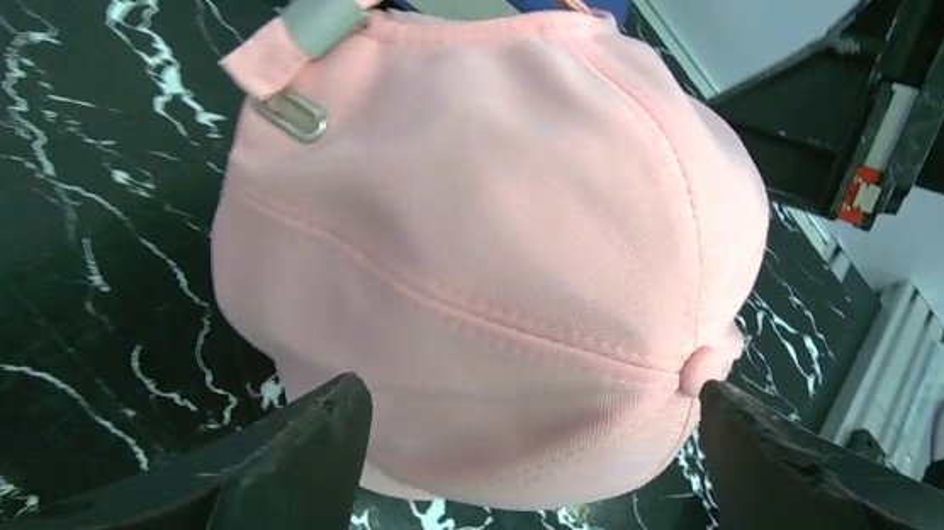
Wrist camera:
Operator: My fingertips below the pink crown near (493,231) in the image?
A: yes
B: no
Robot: A
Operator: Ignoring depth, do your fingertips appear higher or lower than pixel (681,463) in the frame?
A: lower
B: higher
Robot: B
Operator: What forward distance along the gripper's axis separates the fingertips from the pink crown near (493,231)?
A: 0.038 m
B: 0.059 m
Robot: A
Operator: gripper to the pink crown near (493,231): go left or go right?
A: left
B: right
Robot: A
